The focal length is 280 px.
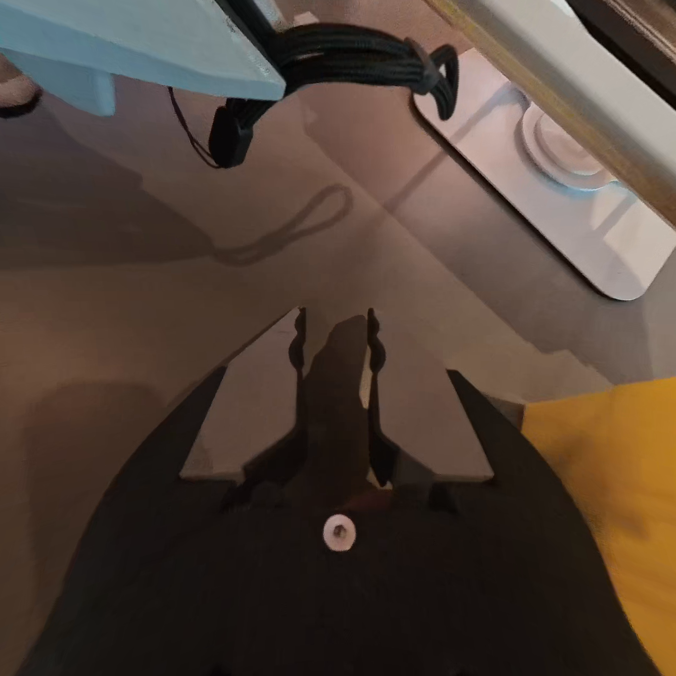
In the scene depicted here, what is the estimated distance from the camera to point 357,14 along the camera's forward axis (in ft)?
0.74

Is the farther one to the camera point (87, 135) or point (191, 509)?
point (87, 135)

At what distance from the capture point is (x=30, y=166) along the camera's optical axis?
14.7cm

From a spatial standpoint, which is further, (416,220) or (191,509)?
(416,220)

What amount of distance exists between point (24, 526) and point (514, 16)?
0.27m

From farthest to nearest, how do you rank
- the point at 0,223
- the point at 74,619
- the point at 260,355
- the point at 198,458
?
the point at 0,223 > the point at 260,355 > the point at 198,458 > the point at 74,619

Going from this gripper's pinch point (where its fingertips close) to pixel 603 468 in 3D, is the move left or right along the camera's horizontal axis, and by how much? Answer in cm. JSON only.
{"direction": "right", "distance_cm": 10.2}

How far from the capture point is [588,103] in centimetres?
10.7

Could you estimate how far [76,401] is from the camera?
0.12 meters

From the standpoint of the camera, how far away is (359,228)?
0.578ft

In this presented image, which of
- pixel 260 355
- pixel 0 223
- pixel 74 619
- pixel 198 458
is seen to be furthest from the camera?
pixel 0 223

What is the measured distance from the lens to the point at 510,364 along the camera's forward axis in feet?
0.56

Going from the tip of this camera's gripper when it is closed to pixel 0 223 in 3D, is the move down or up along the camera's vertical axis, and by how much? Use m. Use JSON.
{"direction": "up", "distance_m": 0.041}

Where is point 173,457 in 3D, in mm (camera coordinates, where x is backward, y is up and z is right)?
(-66, -28, -39)

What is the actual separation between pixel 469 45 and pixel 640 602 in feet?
1.20

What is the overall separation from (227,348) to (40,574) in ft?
0.36

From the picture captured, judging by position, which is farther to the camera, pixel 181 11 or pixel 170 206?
pixel 170 206

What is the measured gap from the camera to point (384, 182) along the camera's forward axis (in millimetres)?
189

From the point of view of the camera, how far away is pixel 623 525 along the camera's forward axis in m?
0.09

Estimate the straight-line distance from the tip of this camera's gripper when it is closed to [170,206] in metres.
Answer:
0.11

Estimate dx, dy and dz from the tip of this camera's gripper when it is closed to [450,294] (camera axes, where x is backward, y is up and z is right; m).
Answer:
(-0.024, 0.012, 0.070)

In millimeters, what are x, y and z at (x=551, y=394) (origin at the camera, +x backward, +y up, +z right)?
(-171, -34, 129)

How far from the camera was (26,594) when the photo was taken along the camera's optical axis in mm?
107

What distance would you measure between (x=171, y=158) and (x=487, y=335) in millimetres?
214

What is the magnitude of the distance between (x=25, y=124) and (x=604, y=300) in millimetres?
368

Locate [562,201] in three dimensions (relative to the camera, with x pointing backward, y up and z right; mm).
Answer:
(-210, 101, 167)

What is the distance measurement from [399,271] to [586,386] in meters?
0.14
